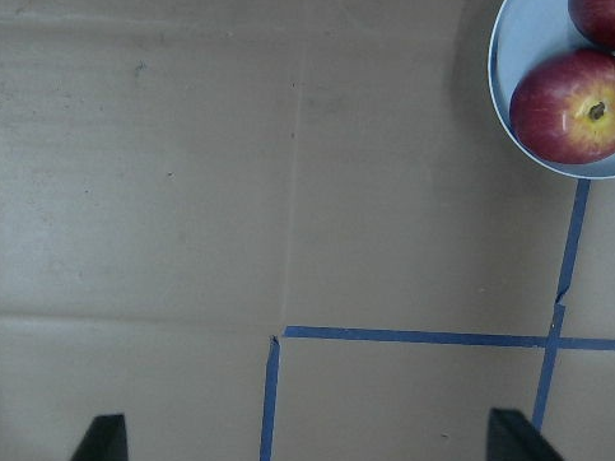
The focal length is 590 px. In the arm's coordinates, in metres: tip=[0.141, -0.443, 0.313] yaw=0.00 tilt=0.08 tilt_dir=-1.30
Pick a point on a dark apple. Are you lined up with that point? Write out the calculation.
Dark apple: at (576, 110)
Spot straight below the gripper: (268, 216)
Gap right in the picture ~ 0.200 m
Gap up in the picture ~ 0.078 m
Picture right, in the arm's axes = (cos(yaw), sin(yaw)) = (cos(0.00), sin(0.00)) = (1.000, 0.000)
Picture up, in the arm's axes = (-sin(yaw), cos(yaw)) = (0.000, 1.000)
Move = gap right * picture right + gap up * picture up = 0.200 * (1.000, 0.000) + 0.078 * (0.000, 1.000) = (0.200, 0.078) m
Goal = tip + move = (0.141, -0.443) + (0.200, 0.078) = (0.341, -0.365) m
Length of the move = sqrt(0.200**2 + 0.078**2) = 0.215 m
Lined up (within 0.02 m)? 0.215 >= 0.02, so no
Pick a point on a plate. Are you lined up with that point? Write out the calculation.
Plate: at (535, 28)
Spot straight below the gripper: (268, 216)
Gap right in the picture ~ 0.197 m
Gap up in the picture ~ 0.137 m
Picture right, in the arm's axes = (cos(yaw), sin(yaw)) = (cos(0.00), sin(0.00)) = (1.000, 0.000)
Picture up, in the arm's axes = (-sin(yaw), cos(yaw)) = (0.000, 1.000)
Move = gap right * picture right + gap up * picture up = 0.197 * (1.000, 0.000) + 0.137 * (0.000, 1.000) = (0.197, 0.137) m
Goal = tip + move = (0.141, -0.443) + (0.197, 0.137) = (0.338, -0.306) m
Length of the move = sqrt(0.197**2 + 0.137**2) = 0.240 m
Lined up (within 0.02 m)? 0.240 >= 0.02, so no
